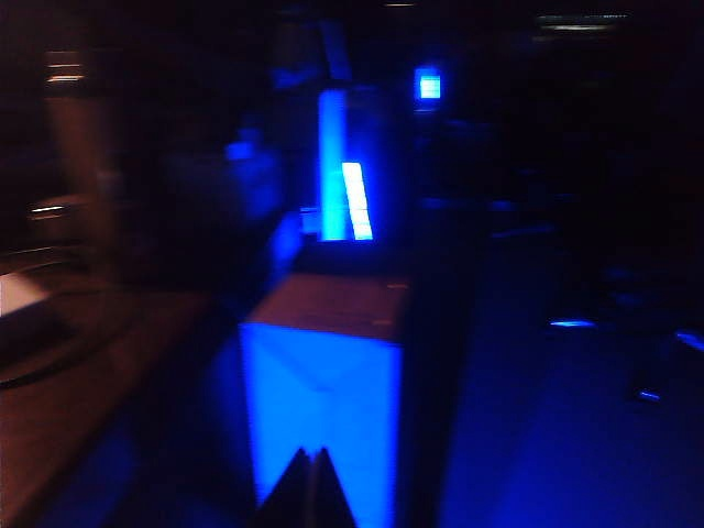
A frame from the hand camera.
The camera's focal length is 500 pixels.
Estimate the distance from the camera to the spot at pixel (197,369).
43.7 cm

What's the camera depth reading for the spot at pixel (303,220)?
77.0 cm

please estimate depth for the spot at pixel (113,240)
48.9 cm

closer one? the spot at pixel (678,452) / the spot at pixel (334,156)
The spot at pixel (334,156)

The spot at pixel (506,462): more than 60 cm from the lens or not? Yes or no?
Yes

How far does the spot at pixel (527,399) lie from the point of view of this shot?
148.5 cm

